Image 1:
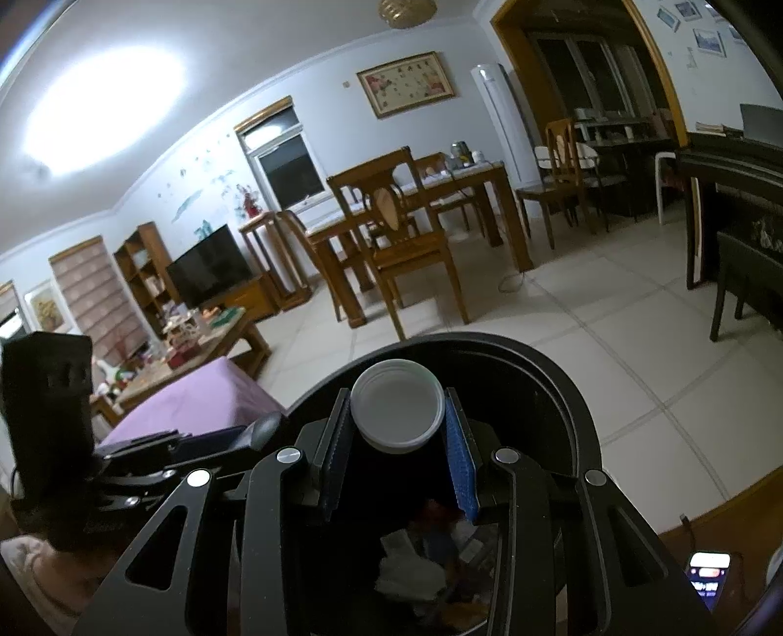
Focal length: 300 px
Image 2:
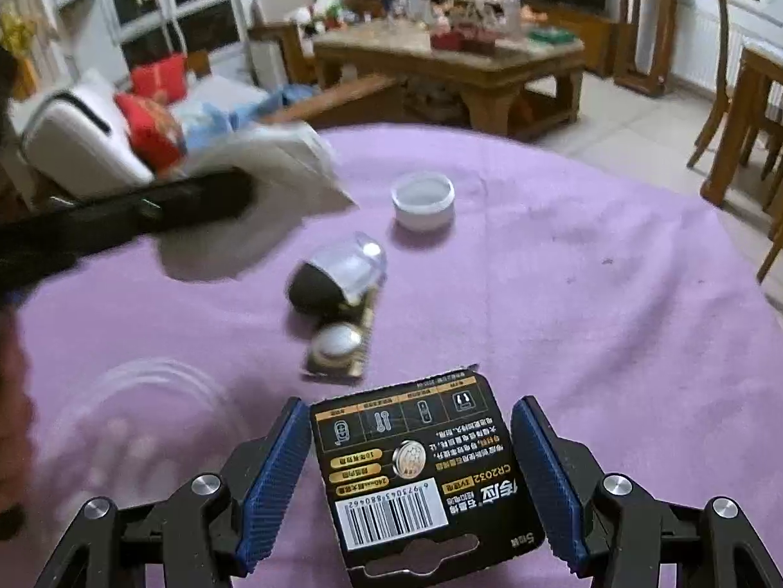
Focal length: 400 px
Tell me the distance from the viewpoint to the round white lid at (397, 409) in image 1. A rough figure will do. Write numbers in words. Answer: Five inches
